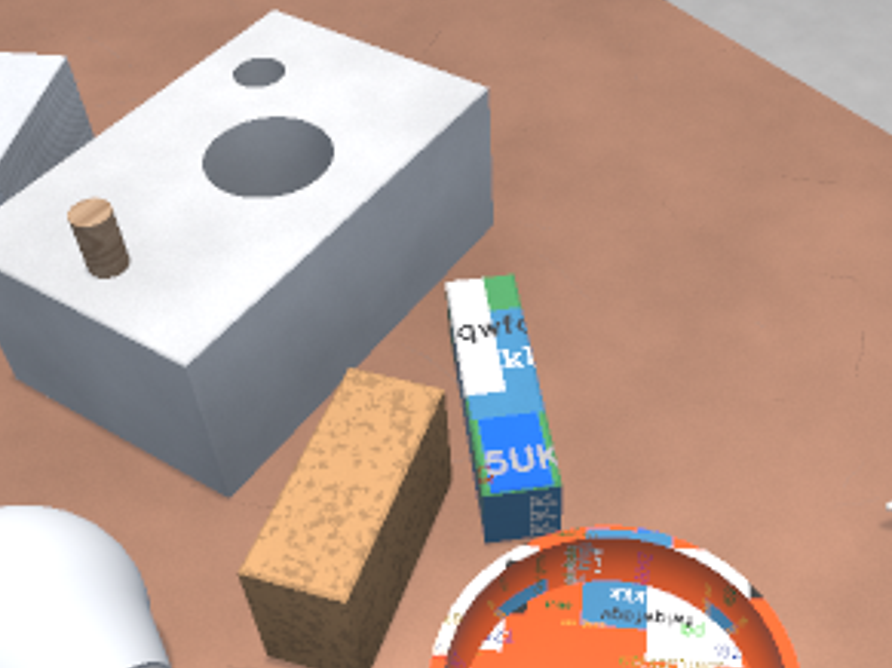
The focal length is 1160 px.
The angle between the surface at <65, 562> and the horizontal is 37°.
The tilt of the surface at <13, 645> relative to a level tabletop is 31°.
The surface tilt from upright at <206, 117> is 89°.
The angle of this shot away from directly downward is 44°.
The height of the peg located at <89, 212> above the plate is 0.6 inches.
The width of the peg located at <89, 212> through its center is 0.4 inches.
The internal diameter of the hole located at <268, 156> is 1.3 inches.
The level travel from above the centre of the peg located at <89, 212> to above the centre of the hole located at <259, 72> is 3.1 inches.
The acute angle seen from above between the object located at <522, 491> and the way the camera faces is 3°.
